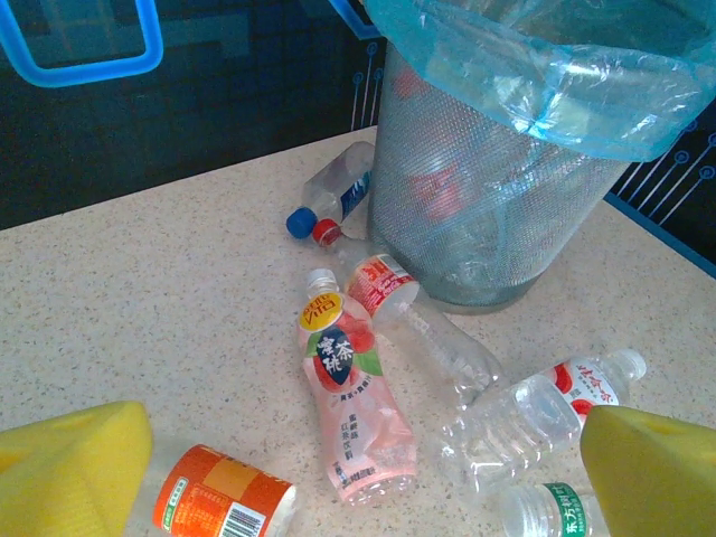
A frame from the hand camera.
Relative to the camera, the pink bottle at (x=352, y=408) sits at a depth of 32.9 cm.
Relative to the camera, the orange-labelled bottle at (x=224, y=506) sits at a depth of 27.5 cm.
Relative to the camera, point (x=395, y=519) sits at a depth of 33.7 cm.
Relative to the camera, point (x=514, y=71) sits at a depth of 25.5 cm.
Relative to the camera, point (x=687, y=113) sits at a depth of 27.0 cm.
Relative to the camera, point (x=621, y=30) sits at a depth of 39.5 cm.
